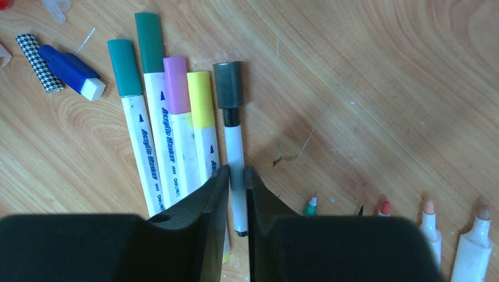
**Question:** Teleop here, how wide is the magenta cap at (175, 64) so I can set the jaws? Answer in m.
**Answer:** My estimate is 0.011m.

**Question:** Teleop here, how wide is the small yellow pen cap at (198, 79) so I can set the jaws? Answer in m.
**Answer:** My estimate is 0.012m.

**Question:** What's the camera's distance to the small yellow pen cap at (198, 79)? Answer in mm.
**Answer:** I'd say 133mm.

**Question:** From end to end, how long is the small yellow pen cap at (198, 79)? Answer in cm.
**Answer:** About 3.0cm.

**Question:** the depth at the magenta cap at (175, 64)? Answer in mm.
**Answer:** 135mm from the camera.

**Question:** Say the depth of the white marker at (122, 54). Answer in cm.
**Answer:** Approximately 13.9cm.

